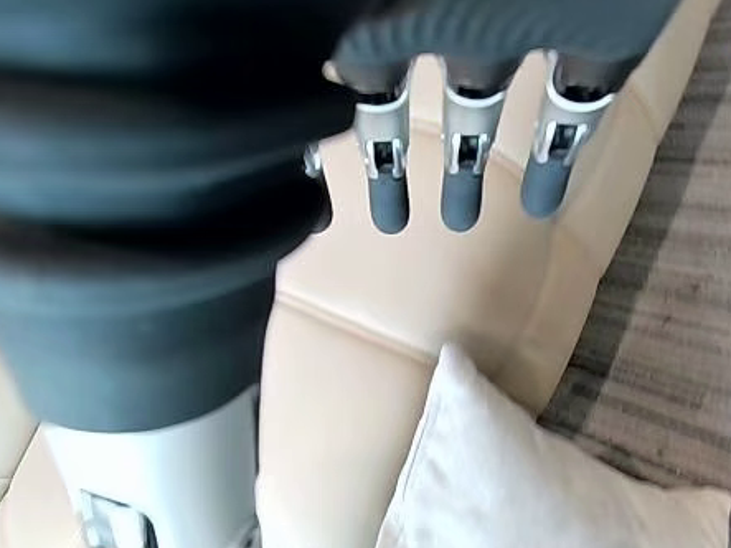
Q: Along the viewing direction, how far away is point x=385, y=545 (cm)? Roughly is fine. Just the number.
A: 35
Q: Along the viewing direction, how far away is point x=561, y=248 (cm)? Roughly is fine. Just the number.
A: 54
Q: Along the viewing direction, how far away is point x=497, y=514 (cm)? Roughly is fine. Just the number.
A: 36
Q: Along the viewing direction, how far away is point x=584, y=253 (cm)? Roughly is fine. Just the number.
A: 58
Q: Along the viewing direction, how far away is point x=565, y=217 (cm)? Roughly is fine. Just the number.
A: 55
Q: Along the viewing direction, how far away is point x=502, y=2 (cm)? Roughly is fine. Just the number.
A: 8
